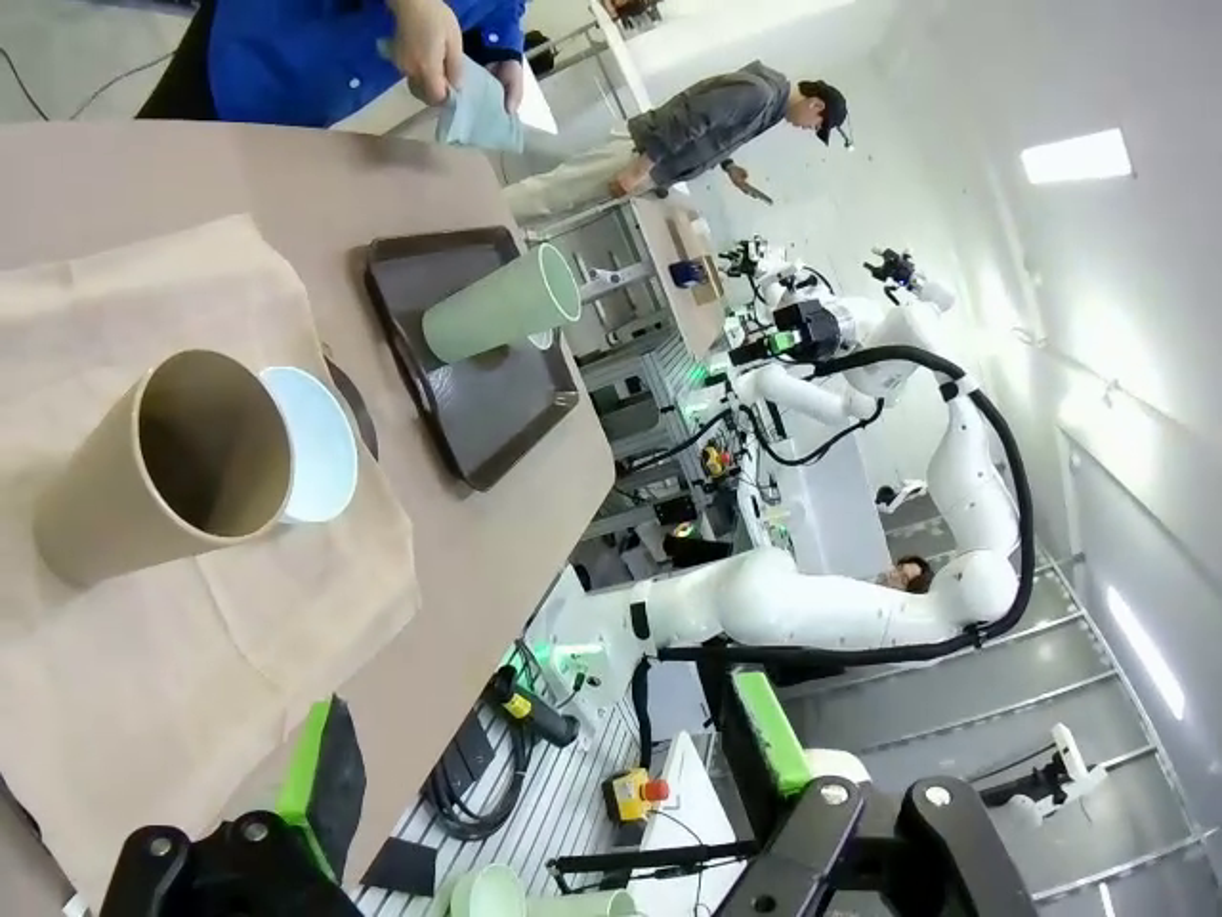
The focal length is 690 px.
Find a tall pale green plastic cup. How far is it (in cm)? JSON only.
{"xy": [527, 297], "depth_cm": 67.3}
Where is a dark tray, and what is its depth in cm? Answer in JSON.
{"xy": [489, 405], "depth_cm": 82.5}
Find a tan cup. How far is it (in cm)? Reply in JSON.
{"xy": [184, 469], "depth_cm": 32.3}
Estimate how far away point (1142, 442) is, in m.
2.296
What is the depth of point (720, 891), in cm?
125.4
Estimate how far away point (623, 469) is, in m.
2.865
